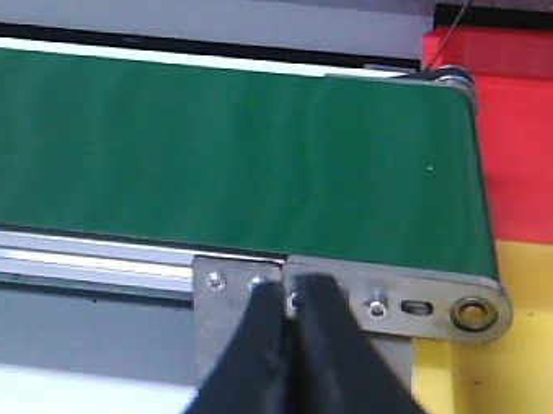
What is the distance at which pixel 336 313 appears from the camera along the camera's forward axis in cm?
10.2

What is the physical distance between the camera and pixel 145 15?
589 mm

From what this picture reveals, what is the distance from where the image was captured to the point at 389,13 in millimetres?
565

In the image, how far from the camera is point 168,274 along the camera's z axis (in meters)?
0.301

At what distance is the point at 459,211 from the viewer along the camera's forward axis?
12.53 inches

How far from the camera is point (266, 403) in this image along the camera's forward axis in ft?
0.274

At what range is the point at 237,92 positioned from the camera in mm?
396

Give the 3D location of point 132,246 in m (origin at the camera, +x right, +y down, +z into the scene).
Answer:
(-0.053, 0.014, 0.298)

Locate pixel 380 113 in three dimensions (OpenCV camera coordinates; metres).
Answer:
(0.050, -0.045, 0.383)

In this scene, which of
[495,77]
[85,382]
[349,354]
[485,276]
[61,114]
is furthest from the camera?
[495,77]

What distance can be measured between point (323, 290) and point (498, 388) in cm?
24.9

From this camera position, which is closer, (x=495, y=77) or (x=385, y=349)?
(x=385, y=349)

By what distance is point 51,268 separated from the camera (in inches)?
12.06

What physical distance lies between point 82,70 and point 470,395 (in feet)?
0.795

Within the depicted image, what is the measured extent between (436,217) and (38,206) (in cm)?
15.4

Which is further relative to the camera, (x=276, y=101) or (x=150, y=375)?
(x=276, y=101)

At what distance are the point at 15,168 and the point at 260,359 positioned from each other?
26.7 centimetres

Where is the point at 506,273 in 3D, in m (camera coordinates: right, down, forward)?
(0.105, 0.030, 0.373)

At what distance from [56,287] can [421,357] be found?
0.148 metres

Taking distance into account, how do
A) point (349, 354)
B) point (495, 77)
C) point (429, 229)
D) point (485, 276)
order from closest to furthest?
point (349, 354)
point (485, 276)
point (429, 229)
point (495, 77)

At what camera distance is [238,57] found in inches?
23.62

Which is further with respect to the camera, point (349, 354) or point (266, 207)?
point (266, 207)

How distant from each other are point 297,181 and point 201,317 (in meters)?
0.068
